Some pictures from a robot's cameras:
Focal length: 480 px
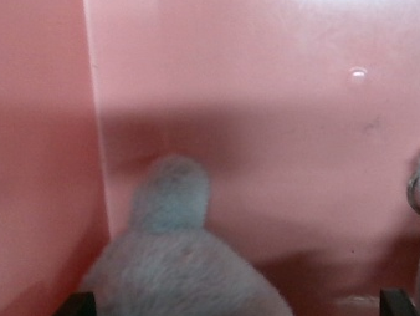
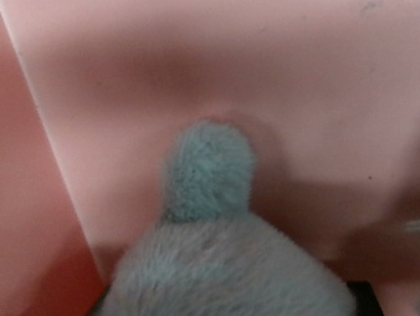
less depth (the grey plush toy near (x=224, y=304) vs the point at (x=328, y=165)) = The grey plush toy near (x=224, y=304).
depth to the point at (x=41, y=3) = 15.3 cm.
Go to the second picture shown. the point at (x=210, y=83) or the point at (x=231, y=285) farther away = The point at (x=210, y=83).
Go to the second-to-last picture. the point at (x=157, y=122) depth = 20.4 cm.
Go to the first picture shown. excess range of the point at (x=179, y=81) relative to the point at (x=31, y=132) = 3.0 cm.
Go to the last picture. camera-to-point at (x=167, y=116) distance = 15.8 cm.
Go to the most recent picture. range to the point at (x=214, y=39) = 14.5 cm.
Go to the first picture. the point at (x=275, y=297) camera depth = 15.8 cm.
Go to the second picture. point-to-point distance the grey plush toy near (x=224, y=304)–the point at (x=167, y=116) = 6.8 cm.
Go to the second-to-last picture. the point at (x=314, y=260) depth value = 20.5 cm.
